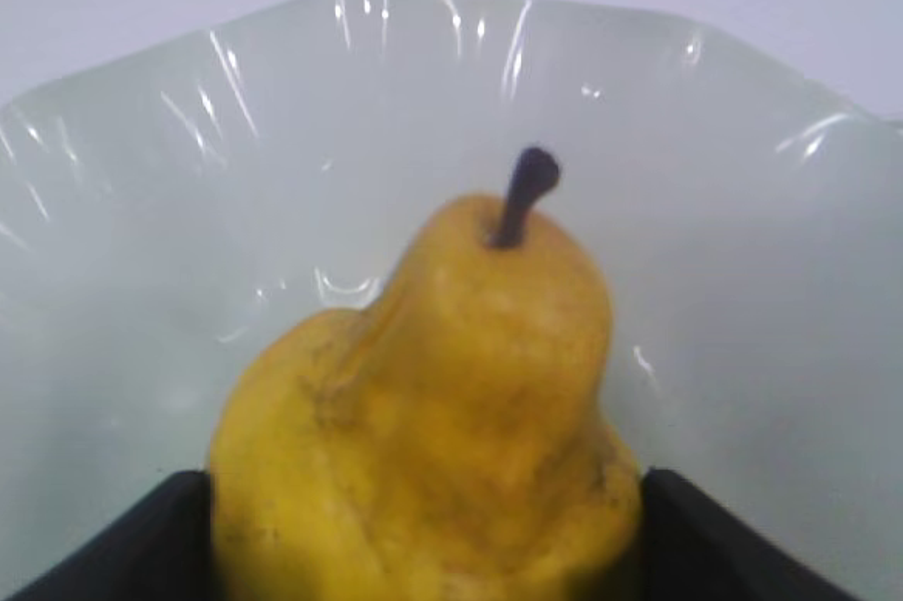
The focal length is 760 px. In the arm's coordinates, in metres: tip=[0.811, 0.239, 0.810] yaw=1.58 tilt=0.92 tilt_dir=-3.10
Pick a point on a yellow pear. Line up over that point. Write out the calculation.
Yellow pear: pixel (424, 492)
Spot straight below the gripper: (423, 525)
Error right in the picture ≈ 0.001 m
Error up in the picture ≈ -0.007 m (measured parallel to the ground, though from here the point appears above the landing spot)
Picture right, in the arm's axes = (cos(yaw), sin(yaw)) = (cos(1.58), sin(1.58)) = (-0.009, 1.000)
Picture up, in the arm's axes = (-sin(yaw), cos(yaw)) = (-1.000, -0.009)
Move = error right * picture right + error up * picture up = 0.001 * (-0.009, 1.000) + (-0.007) * (-1.000, -0.009) = (0.007, 0.001) m
Goal = tip + move = (0.811, 0.239) + (0.007, 0.001) = (0.818, 0.240) m
Distance to move = sqrt(0.007^2 + 0.001^2) = 0.007 m
Lined up before moving (within 0.02 m)? 0.007 < 0.02, so yes
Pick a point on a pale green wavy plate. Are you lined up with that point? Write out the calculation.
Pale green wavy plate: pixel (101, 258)
Spot straight below the gripper: (423, 525)
Error right in the picture ≈ -0.068 m
Error up in the picture ≈ 0.060 m
Picture right, in the arm's axes = (cos(yaw), sin(yaw)) = (cos(1.58), sin(1.58)) = (-0.009, 1.000)
Picture up, in the arm's axes = (-sin(yaw), cos(yaw)) = (-1.000, -0.009)
Move = error right * picture right + error up * picture up = -0.068 * (-0.009, 1.000) + 0.060 * (-1.000, -0.009) = (-0.059, -0.069) m
Goal = tip + move = (0.811, 0.239) + (-0.059, -0.069) = (0.752, 0.170) m
Distance to move = sqrt((-0.059)^2 + (-0.069)^2) = 0.091 m
Lined up (within 0.02 m)? 0.091 >= 0.02, so no
